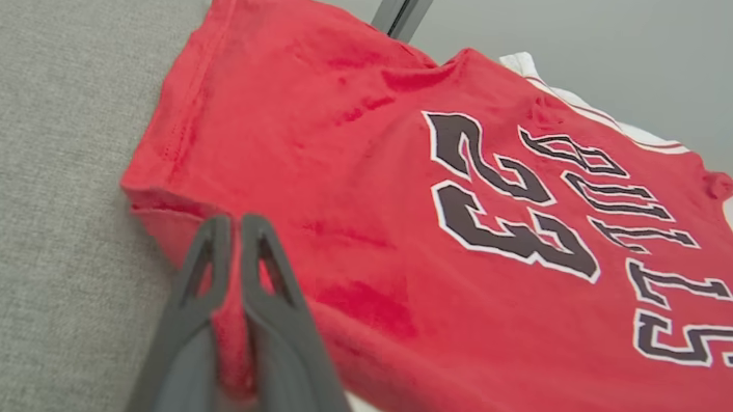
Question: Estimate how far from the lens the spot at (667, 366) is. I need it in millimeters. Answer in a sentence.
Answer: Along the camera's viewing axis, the spot at (667, 366) is 234 mm out.

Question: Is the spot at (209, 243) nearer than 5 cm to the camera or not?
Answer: No

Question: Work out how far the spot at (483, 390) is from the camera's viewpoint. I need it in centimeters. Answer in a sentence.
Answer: The distance between the lens and the spot at (483, 390) is 17.4 cm.

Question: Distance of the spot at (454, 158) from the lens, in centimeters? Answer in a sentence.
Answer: The spot at (454, 158) appears at a camera distance of 27.4 cm.

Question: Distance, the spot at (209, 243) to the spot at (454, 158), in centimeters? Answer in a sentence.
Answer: The real-world distance between the spot at (209, 243) and the spot at (454, 158) is approximately 19.8 cm.

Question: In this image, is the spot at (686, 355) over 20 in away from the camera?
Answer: No

